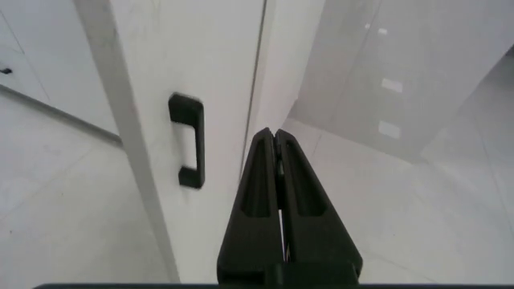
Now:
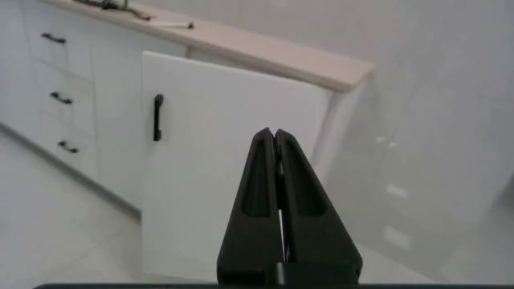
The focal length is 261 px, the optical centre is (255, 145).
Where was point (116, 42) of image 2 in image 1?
out of view
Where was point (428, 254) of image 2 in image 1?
[418, 145]
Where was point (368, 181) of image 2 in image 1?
[357, 74]
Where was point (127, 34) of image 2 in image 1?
out of view
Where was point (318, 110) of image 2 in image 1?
out of view
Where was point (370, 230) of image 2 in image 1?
[360, 127]
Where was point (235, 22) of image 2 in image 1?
out of view
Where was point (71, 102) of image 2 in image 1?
out of view
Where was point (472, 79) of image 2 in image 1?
out of view
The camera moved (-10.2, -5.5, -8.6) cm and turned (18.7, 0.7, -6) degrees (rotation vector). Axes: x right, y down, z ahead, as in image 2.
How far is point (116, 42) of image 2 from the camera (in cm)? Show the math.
Match in image 1: out of view, so can't triangulate
Estimated depth ~ 79.6 cm
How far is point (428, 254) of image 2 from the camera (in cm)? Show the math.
Match in image 1: (418, 145)
Lens distortion: small
With the camera's turn undone = (418, 145) rotated by (-18.7, -0.7, 6) degrees = (419, 251)
Disparity in x = 419 - 428 = -9 px, too small to triangulate
Estimated depth ~ 119.7 cm
